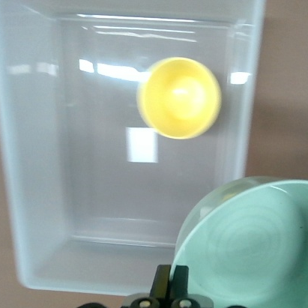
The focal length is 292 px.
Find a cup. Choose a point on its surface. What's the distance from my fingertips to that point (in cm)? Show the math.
Where the fingertips would meet: pixel (172, 293), depth ≈ 16.4 cm
Cup: pixel (178, 98), depth ≈ 33.9 cm
Forward = object depth − fingertip depth = 33.9 − 16.4 = 17.5 cm
Right of the fingertips ≈ -0.3 cm
Down from the fingertips ≈ -16.1 cm
Straight-line distance = √(forward² + right² + down²) = √(17.5² + (-0.3)² + (-16.1)²) = 23.8 cm
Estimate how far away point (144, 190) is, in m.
0.400
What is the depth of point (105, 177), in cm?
39.7
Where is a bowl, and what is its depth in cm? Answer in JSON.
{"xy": [278, 256], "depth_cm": 19.2}
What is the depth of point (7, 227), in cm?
42.6
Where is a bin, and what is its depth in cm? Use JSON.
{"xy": [31, 188], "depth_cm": 33.8}
